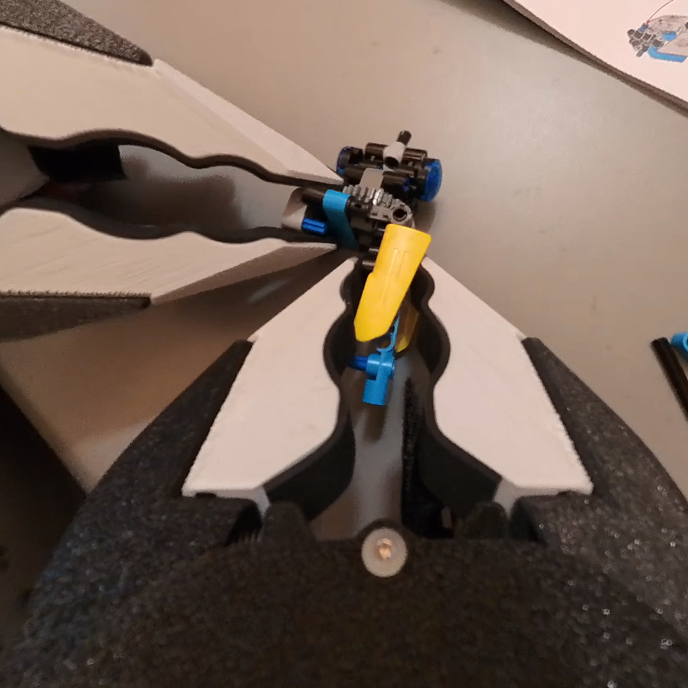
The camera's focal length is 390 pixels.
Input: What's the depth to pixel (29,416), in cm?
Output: 21.2cm
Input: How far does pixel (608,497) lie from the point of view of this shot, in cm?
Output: 6.0cm
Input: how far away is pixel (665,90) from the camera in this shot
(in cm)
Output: 12.6cm
